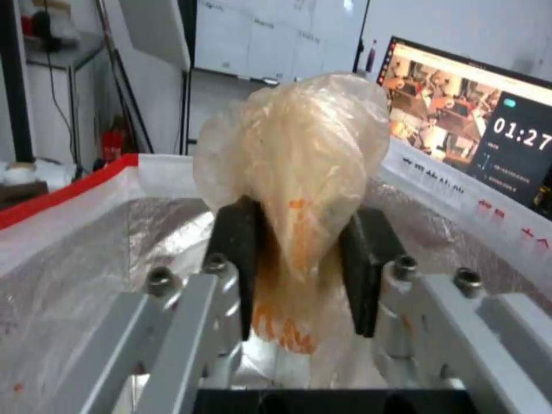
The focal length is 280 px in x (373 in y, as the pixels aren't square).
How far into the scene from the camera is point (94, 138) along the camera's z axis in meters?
2.032

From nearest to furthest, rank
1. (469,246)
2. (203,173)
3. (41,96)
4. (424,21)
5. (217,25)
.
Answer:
(203,173), (469,246), (41,96), (217,25), (424,21)

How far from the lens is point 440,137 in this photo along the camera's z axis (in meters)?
1.085

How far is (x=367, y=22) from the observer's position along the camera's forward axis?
2936 mm

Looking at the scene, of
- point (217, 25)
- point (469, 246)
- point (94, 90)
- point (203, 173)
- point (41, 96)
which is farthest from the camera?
point (217, 25)

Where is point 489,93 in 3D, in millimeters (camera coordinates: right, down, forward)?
(768, -305, 1005)

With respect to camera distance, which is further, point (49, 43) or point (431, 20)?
point (431, 20)

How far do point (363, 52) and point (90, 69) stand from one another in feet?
8.399

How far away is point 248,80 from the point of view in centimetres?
267.3

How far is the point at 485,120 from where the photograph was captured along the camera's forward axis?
39.87 inches

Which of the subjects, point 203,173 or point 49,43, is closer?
point 203,173

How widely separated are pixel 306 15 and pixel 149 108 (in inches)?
64.22

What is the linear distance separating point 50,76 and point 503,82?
78.24 inches

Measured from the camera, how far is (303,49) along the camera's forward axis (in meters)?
2.778

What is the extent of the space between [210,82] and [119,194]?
2706 millimetres

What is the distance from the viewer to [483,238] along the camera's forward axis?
194mm

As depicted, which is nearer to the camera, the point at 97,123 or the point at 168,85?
the point at 97,123

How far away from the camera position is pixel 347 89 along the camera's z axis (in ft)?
0.378

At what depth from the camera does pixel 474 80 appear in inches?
40.62

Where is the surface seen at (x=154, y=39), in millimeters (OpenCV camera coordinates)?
(-664, -678, 1514)

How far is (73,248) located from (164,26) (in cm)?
147.6

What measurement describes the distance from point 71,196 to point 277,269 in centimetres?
15.2

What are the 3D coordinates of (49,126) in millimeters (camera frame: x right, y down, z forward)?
(-1185, -309, 1449)
